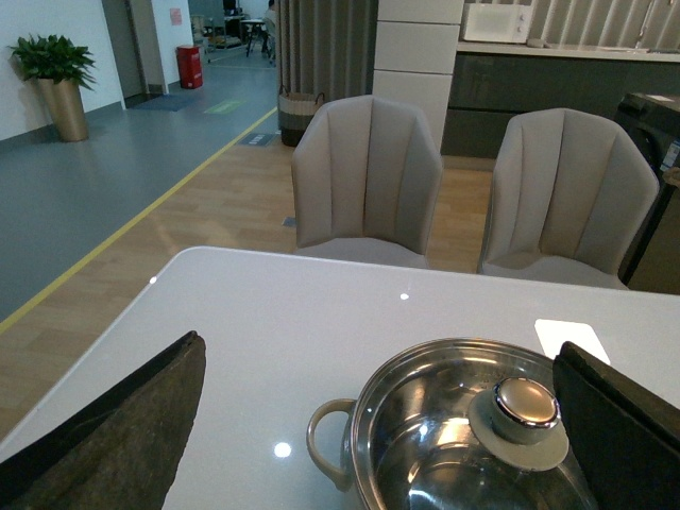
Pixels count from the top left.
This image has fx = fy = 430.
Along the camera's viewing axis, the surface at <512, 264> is 5ft out.
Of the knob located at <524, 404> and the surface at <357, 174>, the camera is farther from the surface at <357, 174>.
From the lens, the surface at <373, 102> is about 5ft away.
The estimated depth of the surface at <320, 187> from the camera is 5ft.
